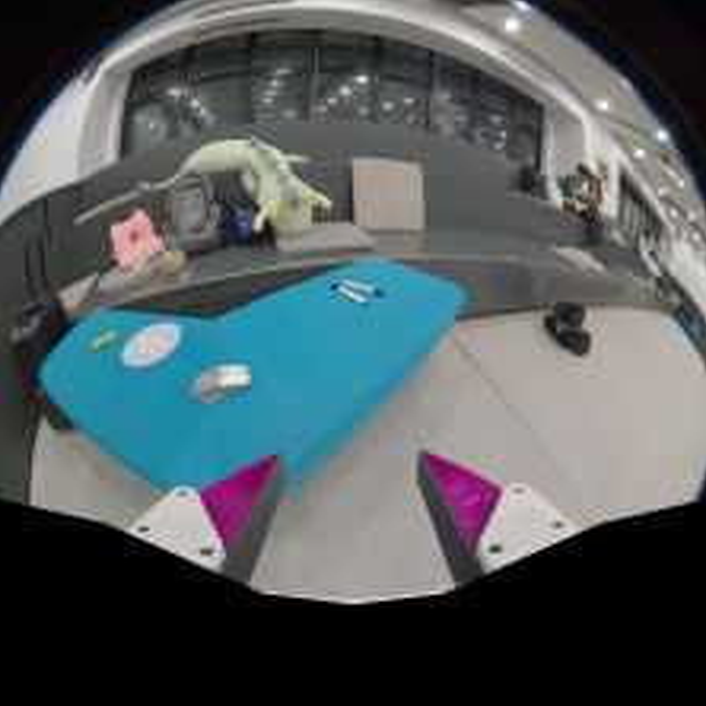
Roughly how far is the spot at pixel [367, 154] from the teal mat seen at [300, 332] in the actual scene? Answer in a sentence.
Measured point to point, the spot at pixel [367, 154] and the teal mat seen at [300, 332] are 188.2cm apart.
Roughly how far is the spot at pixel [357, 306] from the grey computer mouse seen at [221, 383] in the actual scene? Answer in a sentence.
Measured point to point, the spot at pixel [357, 306] and the grey computer mouse seen at [221, 383] are 45.4cm apart.
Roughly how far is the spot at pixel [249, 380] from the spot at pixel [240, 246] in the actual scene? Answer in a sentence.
Measured point to point, the spot at pixel [249, 380] and the spot at pixel [240, 246] are 104.1cm apart.
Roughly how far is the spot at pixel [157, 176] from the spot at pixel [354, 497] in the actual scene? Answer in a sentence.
Measured point to point, the spot at pixel [157, 176] and the spot at pixel [354, 497] are 233.0cm apart.
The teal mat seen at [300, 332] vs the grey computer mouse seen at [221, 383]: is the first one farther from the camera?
Yes.
